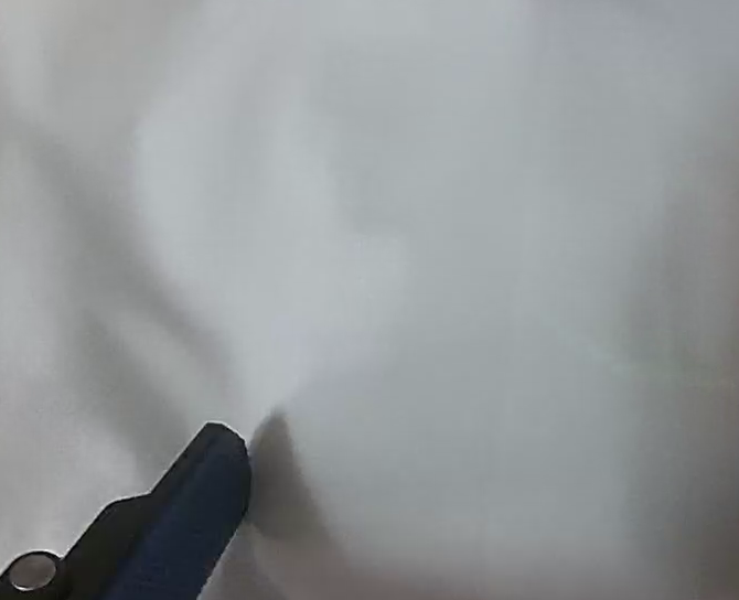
Q1. camera to pixel (x=619, y=13) distance pls
A1. 16 centimeters

Q2. Depth comparison between pixel (x=377, y=136) and pixel (x=604, y=591): which is farther?
A2. pixel (x=377, y=136)

Q3. How much distance separates the camera from pixel (x=32, y=317)?
A3. 15 centimeters

